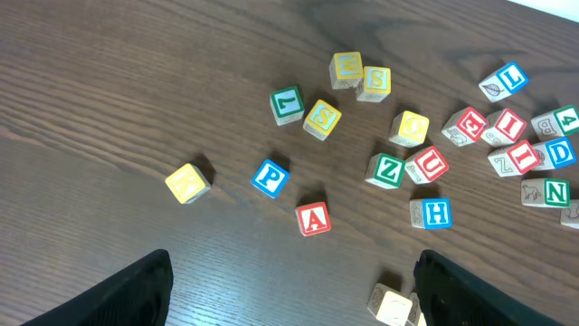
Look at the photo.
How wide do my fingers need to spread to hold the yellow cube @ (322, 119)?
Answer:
The width across the yellow cube @ (322, 119) works out to 0.030 m.
